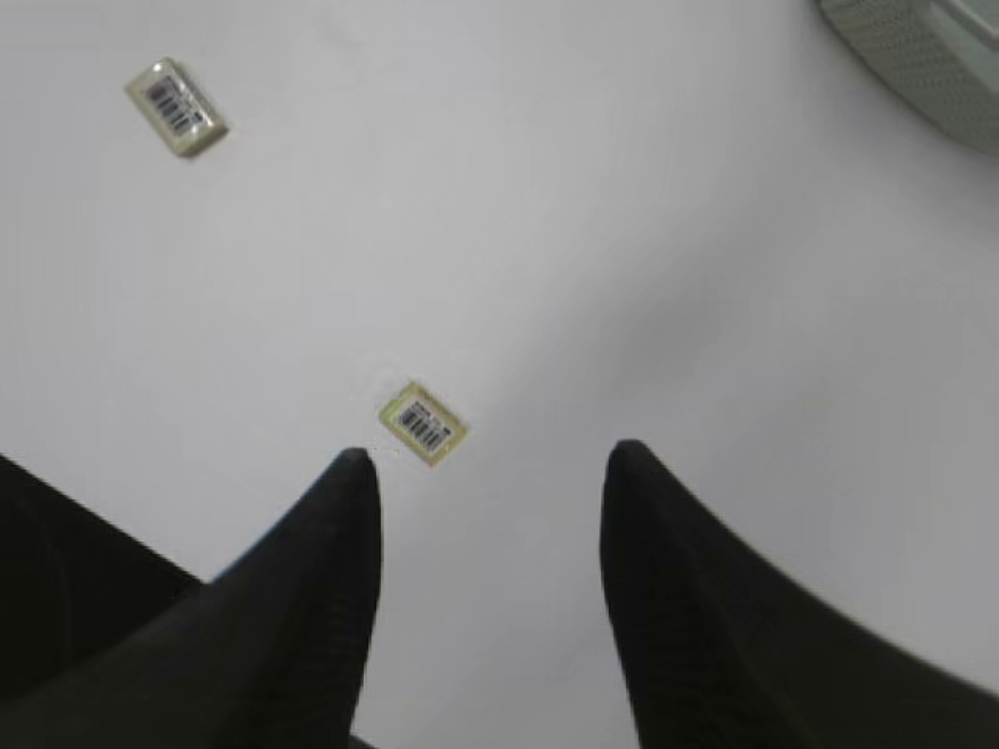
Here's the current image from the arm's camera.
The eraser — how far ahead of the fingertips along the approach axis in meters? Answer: 0.181 m
